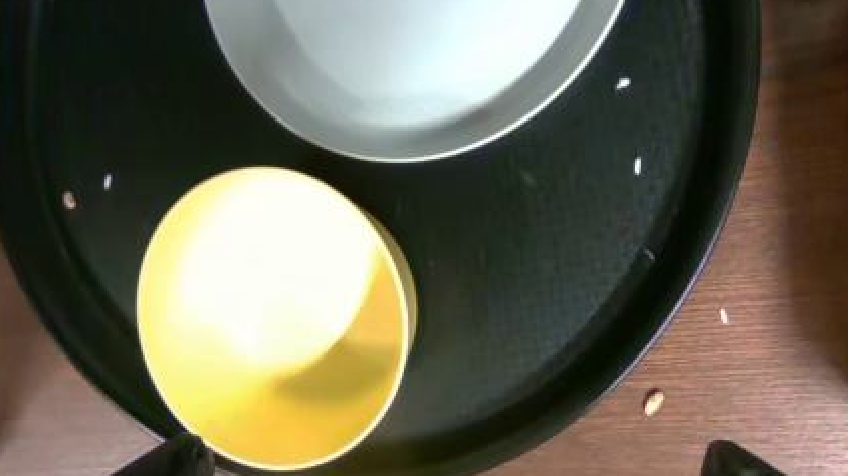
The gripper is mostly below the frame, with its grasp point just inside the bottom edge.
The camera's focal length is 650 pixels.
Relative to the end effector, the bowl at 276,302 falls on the left.
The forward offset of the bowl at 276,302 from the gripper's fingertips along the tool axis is 7.4 in.
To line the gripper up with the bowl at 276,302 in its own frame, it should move 3.2 in to the left and 3.2 in down.
